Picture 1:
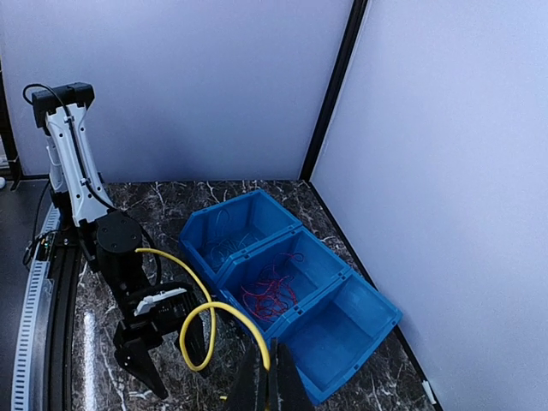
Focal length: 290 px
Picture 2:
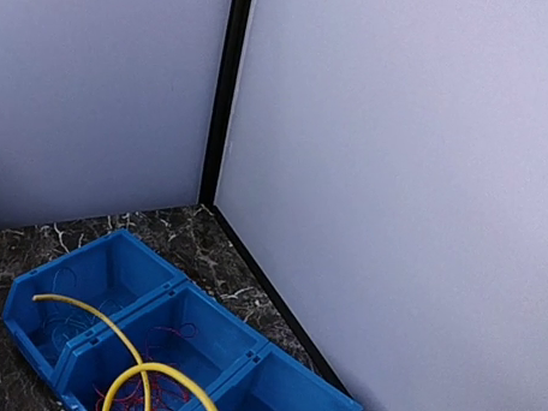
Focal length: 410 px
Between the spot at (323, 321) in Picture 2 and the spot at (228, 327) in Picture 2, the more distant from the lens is the spot at (323, 321) in Picture 2.
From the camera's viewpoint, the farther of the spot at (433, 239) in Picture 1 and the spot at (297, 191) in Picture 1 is the spot at (297, 191) in Picture 1.
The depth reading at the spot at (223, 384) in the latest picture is 45.0 centimetres.
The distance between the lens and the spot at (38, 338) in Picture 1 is 41.3 centimetres.
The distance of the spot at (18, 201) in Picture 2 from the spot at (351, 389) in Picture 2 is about 75.3 centimetres.
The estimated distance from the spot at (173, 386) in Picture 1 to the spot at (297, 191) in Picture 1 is 71.0 centimetres.
